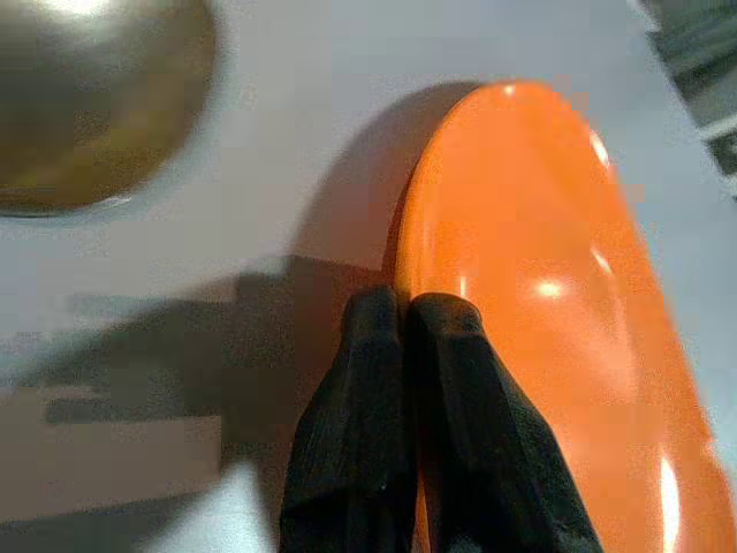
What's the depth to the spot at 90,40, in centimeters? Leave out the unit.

9.0

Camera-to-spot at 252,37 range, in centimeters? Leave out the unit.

11.6

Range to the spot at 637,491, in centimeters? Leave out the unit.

17.7

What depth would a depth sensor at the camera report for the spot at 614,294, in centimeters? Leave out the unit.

21.0

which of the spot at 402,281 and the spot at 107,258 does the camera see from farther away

spot at 402,281

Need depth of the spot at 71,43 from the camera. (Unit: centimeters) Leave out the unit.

8.8

